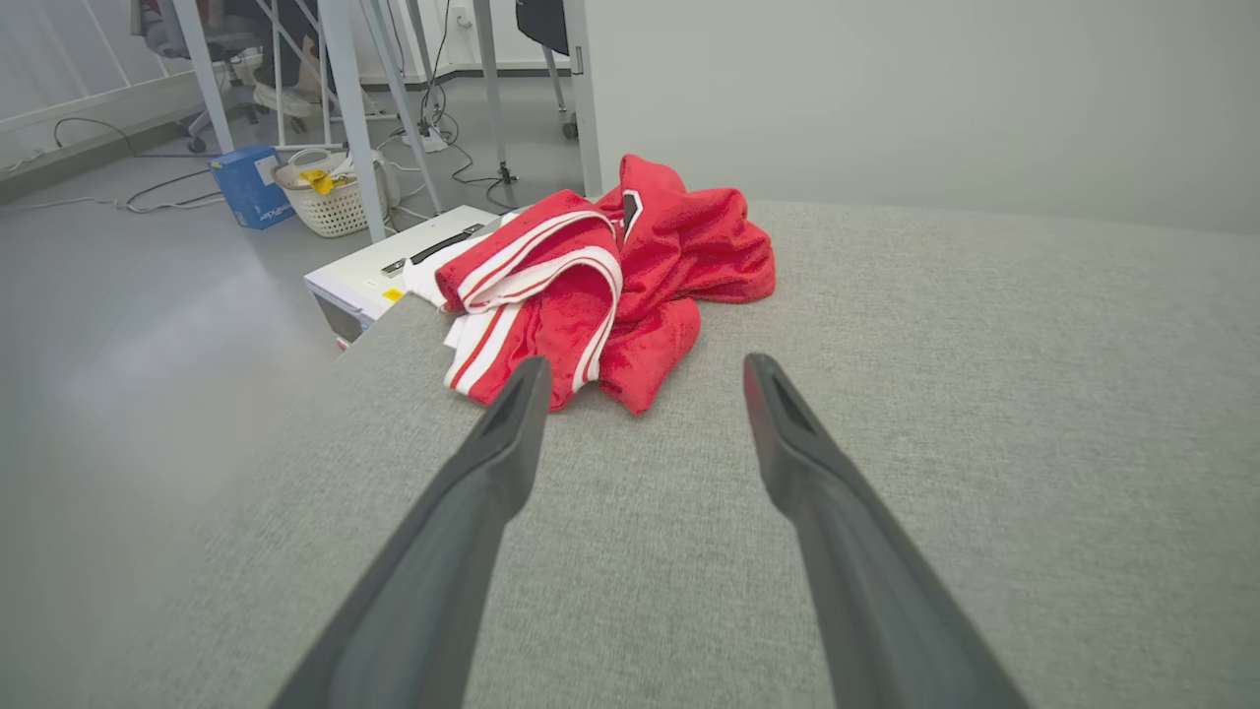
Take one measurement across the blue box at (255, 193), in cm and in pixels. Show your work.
Actual span ≈ 18.9 cm
Endpoints: (239, 150), (268, 226)
Span in the image = √((268 − 239)² + (226 − 150)²) = 81 px
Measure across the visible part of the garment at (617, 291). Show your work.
Actual span ≈ 19.4 cm
Endpoints: (446, 376), (753, 225)
Span in the image = √((753 − 446)² + (376 − 225)²) = 342 px
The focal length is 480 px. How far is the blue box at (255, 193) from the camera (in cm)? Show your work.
Depth = focal length × actual span / span in the image = 480 × 18.9 / 81 = 112.0 cm
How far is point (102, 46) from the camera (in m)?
1.697
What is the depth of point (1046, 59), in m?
0.462
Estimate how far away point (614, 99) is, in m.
0.621
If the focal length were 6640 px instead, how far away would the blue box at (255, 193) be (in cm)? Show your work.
Depth = focal length × actual span / span in the image = 6640 × 18.9 / 81 = 1549.3 cm
